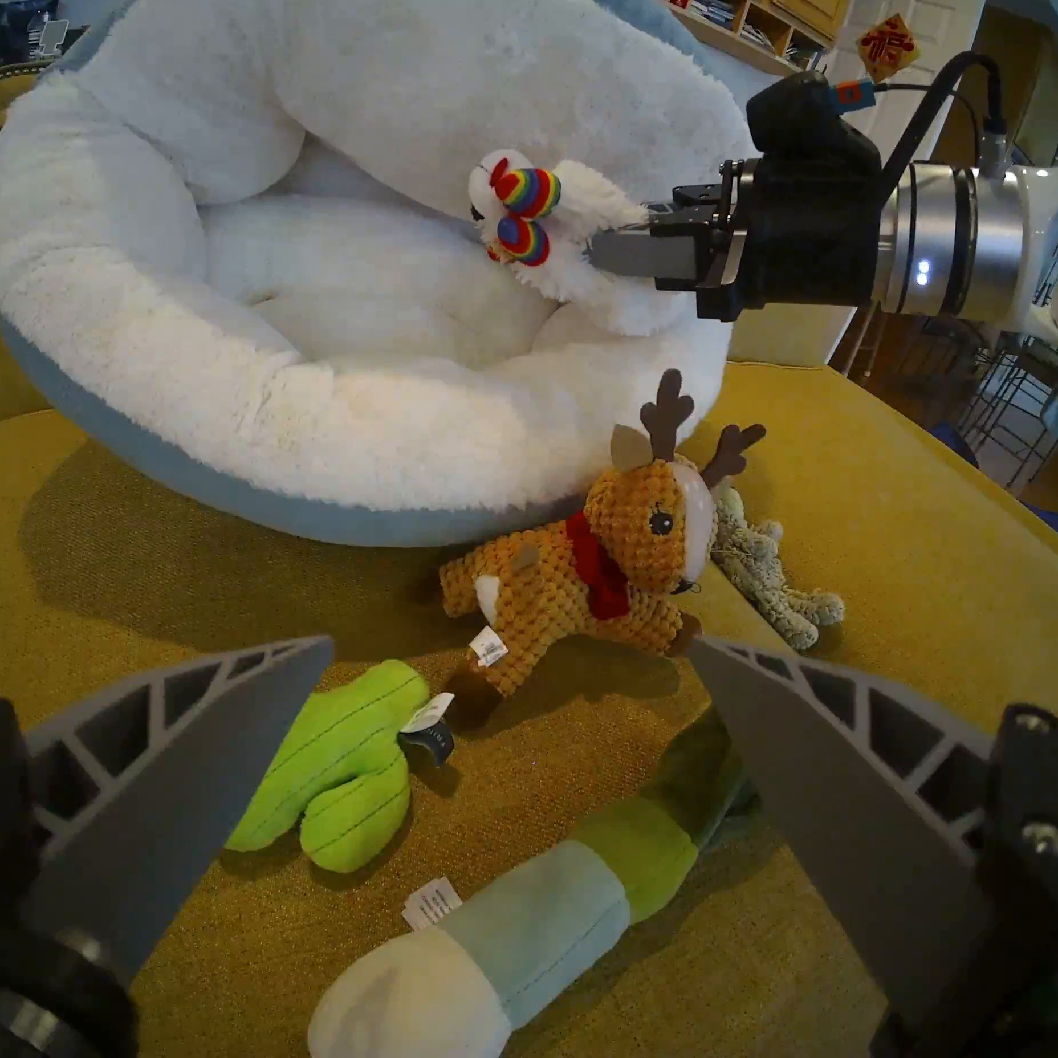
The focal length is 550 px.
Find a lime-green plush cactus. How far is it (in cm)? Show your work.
Position in the image: (336, 777)
Opposite edges: (303, 851), (407, 665)
Apparent size = √((407 − 303)² + (851 − 665)²) = 213 px
True size ≈ 8.7 cm
Distance = focal length × true size / apparent size = 550 × 8.7 / 213 = 22.5 cm
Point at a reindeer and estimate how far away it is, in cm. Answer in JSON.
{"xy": [599, 573], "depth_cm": 27.9}
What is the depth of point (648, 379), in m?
0.352
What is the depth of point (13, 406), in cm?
44.1
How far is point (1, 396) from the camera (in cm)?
43.3
